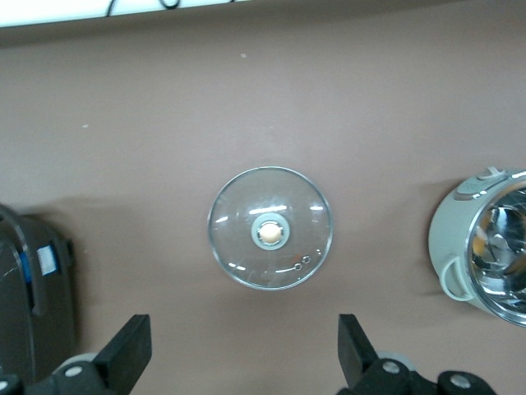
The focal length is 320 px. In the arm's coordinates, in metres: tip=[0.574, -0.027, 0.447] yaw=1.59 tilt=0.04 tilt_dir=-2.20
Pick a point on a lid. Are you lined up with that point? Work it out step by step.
Lid: at (269, 218)
Where the gripper would land: (267, 218)
Error right in the image: about 0.002 m
Error up in the image: about 0.001 m
Image right, in the arm's axes = (cos(yaw), sin(yaw)) = (cos(1.59), sin(1.59)) = (-0.019, 1.000)
Image up, in the arm's axes = (-sin(yaw), cos(yaw)) = (-1.000, -0.019)
Move = error right * image right + error up * image up = 0.002 * (-0.019, 1.000) + 0.001 * (-1.000, -0.019) = (-0.001, 0.002) m
New position = tip + move = (0.574, -0.027) + (-0.001, 0.002) = (0.573, -0.025) m
Distance to move = sqrt((-0.001)^2 + 0.002^2) = 0.002 m
Lined up (within 0.02 m)? 0.002 < 0.02, so yes
